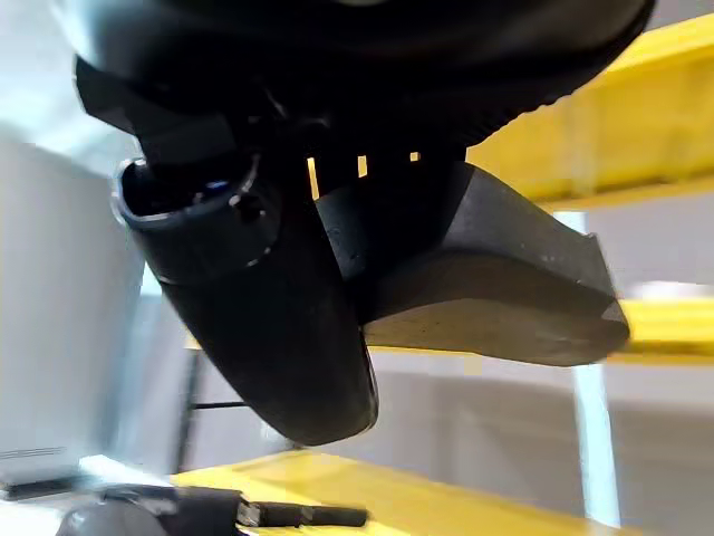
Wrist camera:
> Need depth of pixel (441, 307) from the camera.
11.2 cm
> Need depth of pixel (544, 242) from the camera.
11.9 cm
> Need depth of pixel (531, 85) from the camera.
6.4 cm
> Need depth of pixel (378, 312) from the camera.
10.4 cm
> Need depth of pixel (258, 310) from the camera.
7.5 cm
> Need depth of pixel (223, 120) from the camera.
6.2 cm
